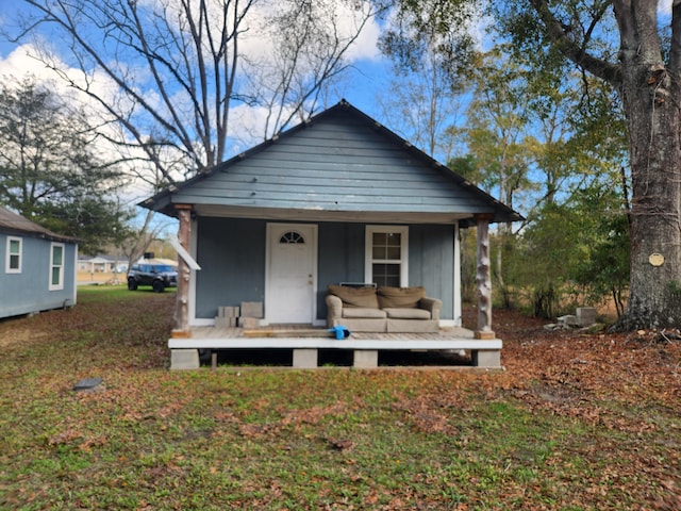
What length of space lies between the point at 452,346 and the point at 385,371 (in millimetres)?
1112

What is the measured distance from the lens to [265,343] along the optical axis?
624cm

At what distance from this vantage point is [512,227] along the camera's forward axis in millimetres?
17453

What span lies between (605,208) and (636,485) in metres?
8.33

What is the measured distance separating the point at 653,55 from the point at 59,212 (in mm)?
21640

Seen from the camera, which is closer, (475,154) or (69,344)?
(69,344)

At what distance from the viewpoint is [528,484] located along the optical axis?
3004mm

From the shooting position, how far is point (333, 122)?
691 centimetres

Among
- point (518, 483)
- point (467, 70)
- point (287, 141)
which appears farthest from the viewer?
point (467, 70)

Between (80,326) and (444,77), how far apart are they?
17.1m

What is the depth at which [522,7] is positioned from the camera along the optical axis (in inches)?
387

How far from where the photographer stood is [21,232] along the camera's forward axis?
1152cm

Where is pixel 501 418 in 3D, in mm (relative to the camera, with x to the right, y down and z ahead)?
(1696, 1718, 4352)

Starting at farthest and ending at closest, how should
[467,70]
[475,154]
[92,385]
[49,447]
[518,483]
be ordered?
[475,154] > [467,70] > [92,385] > [49,447] > [518,483]

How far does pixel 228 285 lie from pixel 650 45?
906 centimetres

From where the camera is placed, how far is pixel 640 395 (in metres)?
4.91

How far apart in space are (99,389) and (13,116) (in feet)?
61.5

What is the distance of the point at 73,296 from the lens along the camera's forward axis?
15.0 meters

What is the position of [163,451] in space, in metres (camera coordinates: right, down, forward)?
(-1.52, 1.68, 3.55)

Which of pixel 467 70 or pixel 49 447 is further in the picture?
pixel 467 70

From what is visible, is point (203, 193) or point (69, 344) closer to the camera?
point (203, 193)

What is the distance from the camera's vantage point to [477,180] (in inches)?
734

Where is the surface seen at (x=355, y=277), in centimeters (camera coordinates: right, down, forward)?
(31, 44, 843)
